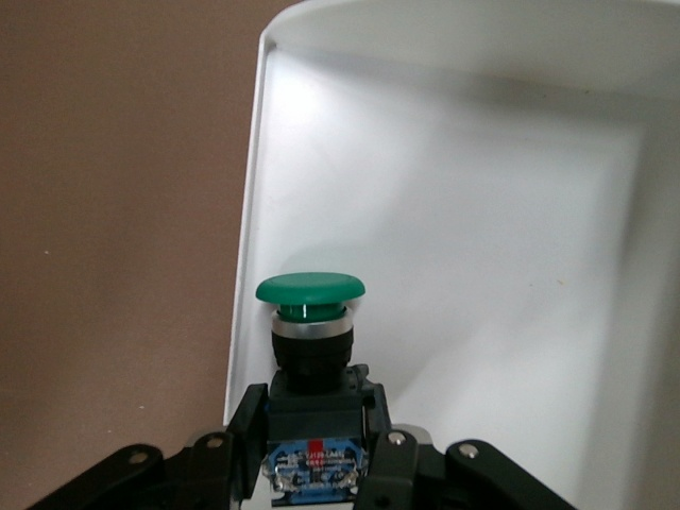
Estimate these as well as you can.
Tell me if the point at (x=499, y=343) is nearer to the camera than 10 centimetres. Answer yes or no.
No
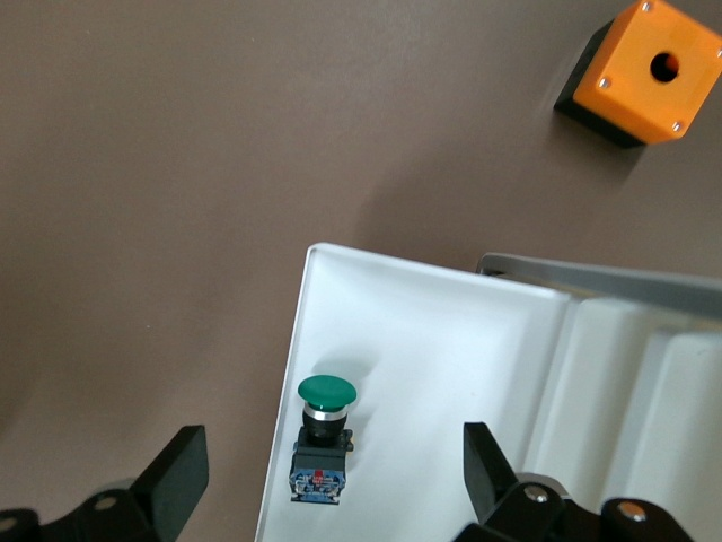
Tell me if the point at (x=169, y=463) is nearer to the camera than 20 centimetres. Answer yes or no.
Yes
